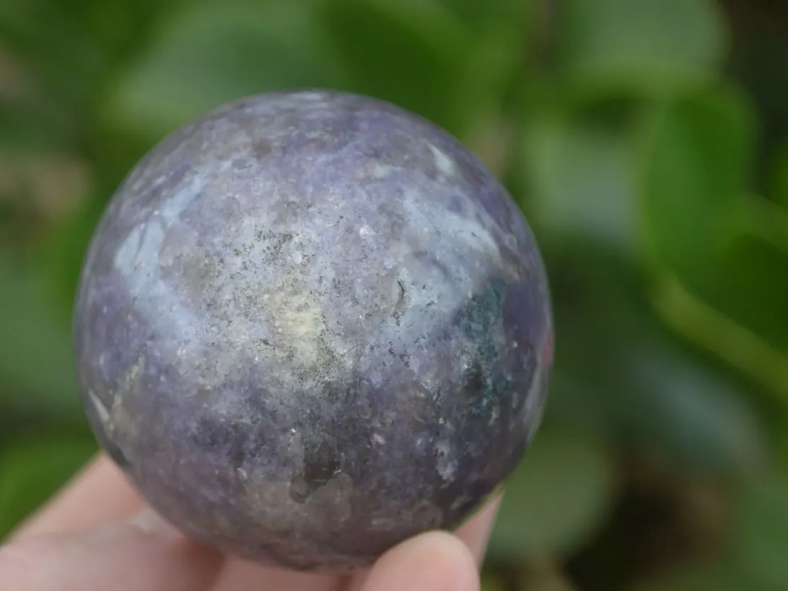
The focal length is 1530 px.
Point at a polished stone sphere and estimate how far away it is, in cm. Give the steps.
Position in the image: (312, 328)
Endpoints: (120, 188), (507, 477)
Size in pixels = sqrt((507 - 120)^2 + (477 - 188)^2) = 483 px
True size: about 6.0 cm
Depth = focal length * true size / size in pixels = 1530 * 6.0 / 483 = 19.0 cm
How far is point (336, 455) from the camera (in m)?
0.187
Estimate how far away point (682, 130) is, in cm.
26.2
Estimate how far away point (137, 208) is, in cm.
19.8
